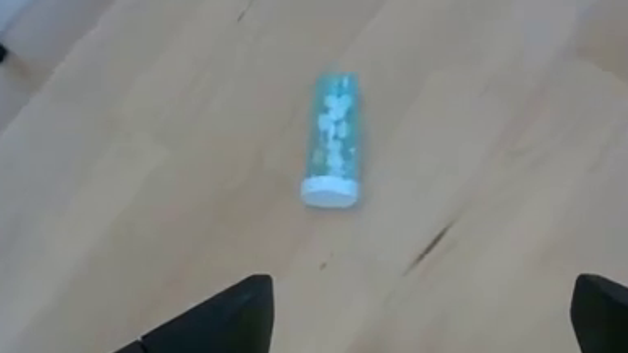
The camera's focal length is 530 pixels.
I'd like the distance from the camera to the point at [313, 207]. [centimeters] 26.6 cm.
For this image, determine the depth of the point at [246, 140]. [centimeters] 28.7 cm.
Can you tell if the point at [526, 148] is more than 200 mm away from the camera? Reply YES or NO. YES.
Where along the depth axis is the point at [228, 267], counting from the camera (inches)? 10.5 in.
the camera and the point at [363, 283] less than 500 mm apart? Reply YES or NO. YES.
